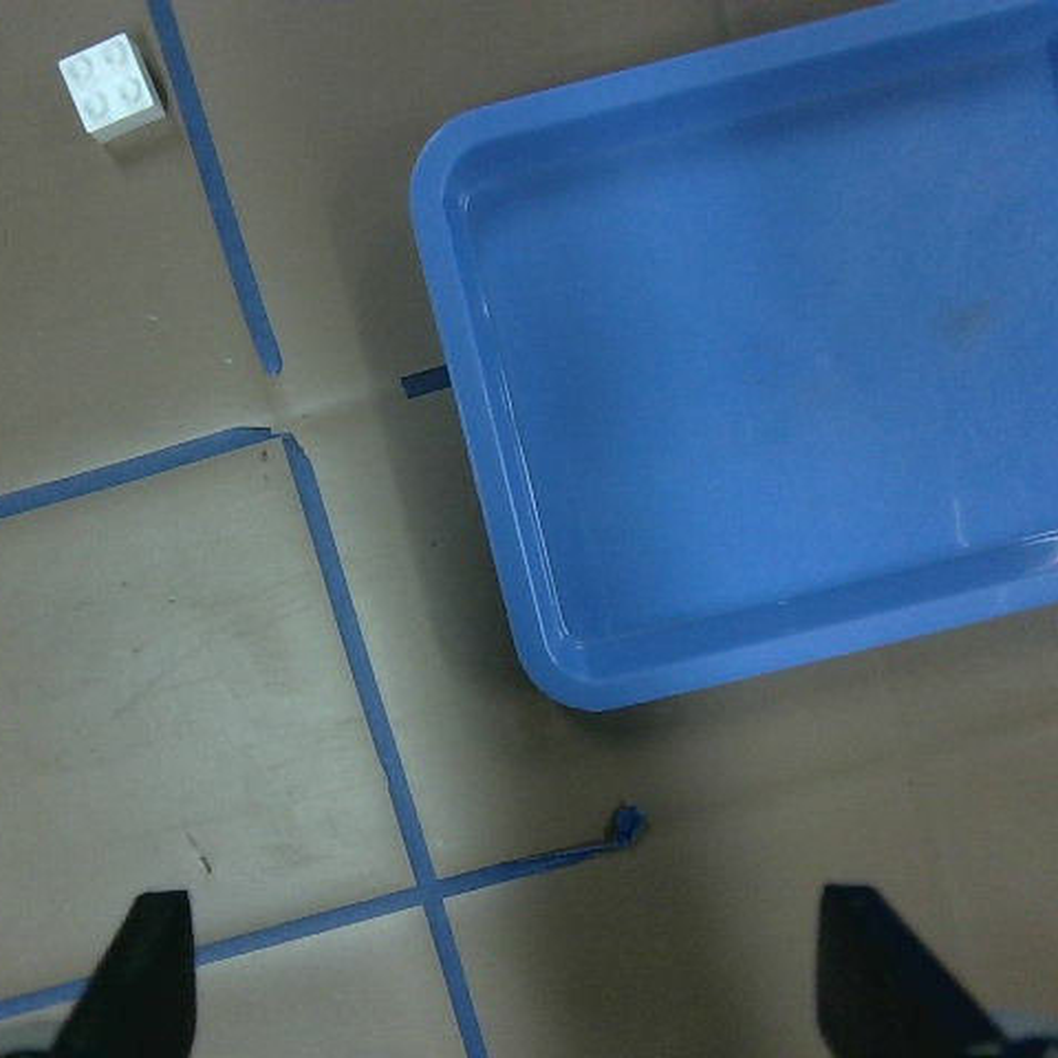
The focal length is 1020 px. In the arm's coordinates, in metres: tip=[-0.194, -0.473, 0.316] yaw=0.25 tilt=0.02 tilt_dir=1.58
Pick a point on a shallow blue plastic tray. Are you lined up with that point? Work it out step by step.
Shallow blue plastic tray: at (781, 296)
Spot straight below the gripper: (459, 591)
Gap right in the image ≈ 0.148 m
Gap up in the image ≈ 0.132 m
Image right, in the arm's axes = (cos(yaw), sin(yaw)) = (cos(0.25), sin(0.25)) = (0.969, 0.247)
Image up, in the arm's axes = (-sin(yaw), cos(yaw)) = (-0.247, 0.969)
Move = gap right × image right + gap up × image up = 0.148 × (0.969, 0.247) + 0.132 × (-0.247, 0.969) = (0.111, 0.164) m
Target = tip + move = (-0.194, -0.473) + (0.111, 0.164) = (-0.083, -0.309) m
Length of the move = √(0.111² + 0.164²) = 0.198 m
Lined up (within 0.02 m)? 0.198 ≥ 0.02, so no
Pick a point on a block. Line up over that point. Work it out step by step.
Block: at (109, 82)
Spot straight below the gripper: (459, 591)
Gap right in the image ≈ -0.146 m
Gap up in the image ≈ 0.226 m
Image right, in the arm's axes = (cos(yaw), sin(yaw)) = (cos(0.25), sin(0.25)) = (0.969, 0.247)
Image up, in the arm's axes = (-sin(yaw), cos(yaw)) = (-0.247, 0.969)
Move = gap right × image right + gap up × image up = -0.146 × (0.969, 0.247) + 0.226 × (-0.247, 0.969) = (-0.197, 0.183) m
Target = tip + move = (-0.194, -0.473) + (-0.197, 0.183) = (-0.391, -0.290) m
Length of the move = √((-0.197)² + 0.183²) = 0.269 m
Lined up to begin with (within 0.02 m)? 0.269 ≥ 0.02, so no
